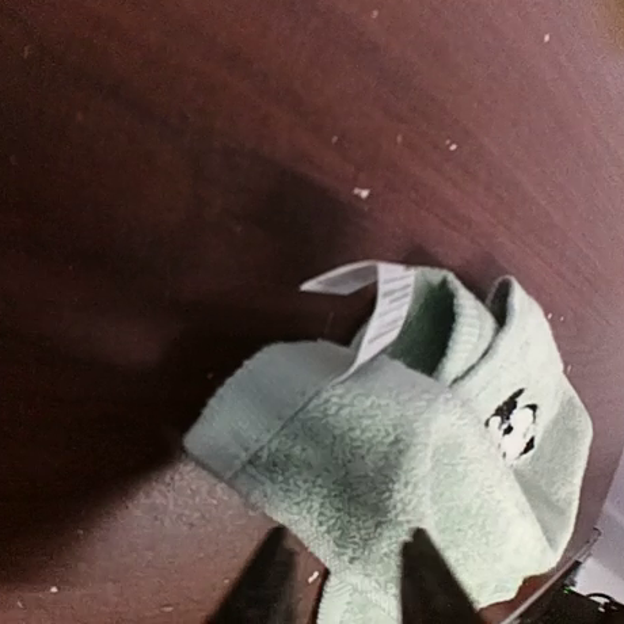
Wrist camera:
1. If a marble started at the towel at pixel (457, 437) and rolled straight toward the right edge of the photo, would it cross the photo's centre line?
no
2. Suppose the image were accidentally flipped top-to-bottom. On which side of centre would the towel at pixel (457, 437) then be, right or left?
right
